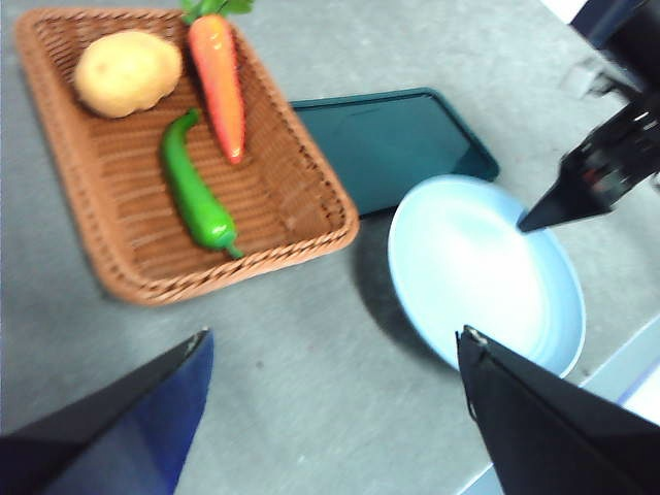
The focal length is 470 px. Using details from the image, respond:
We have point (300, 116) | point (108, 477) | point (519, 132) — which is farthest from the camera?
point (519, 132)

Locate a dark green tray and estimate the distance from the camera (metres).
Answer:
(388, 139), 0.552 metres

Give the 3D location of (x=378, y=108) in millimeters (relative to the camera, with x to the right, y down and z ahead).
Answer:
(51, -173, 580)

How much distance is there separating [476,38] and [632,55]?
0.498m

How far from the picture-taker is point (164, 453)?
0.329 ft

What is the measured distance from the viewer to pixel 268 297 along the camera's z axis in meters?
0.385

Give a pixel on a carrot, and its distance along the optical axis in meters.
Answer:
(219,85), 0.430 meters

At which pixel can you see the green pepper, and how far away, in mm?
(194, 194), 365 mm

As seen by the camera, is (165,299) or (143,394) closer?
(143,394)

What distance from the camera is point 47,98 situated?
0.343m

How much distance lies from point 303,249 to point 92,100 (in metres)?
0.218

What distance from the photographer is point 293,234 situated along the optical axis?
0.411 m

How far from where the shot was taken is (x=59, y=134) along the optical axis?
33.1 centimetres

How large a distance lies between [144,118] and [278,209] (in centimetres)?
15.0

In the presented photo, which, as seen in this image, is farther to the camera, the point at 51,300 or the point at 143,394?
the point at 51,300

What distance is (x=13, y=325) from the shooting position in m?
0.310

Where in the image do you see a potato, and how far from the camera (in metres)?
(126, 71), 0.387 metres

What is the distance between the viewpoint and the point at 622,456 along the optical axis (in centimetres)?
6.9

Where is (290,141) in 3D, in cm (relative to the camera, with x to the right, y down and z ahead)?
(-4.2, -9.5, 41.7)

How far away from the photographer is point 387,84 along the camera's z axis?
2.040ft

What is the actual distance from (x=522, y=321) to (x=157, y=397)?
410 millimetres

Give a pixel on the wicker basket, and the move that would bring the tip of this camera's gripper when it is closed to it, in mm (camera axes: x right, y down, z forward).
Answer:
(308,166), offset (-26, -100, 282)
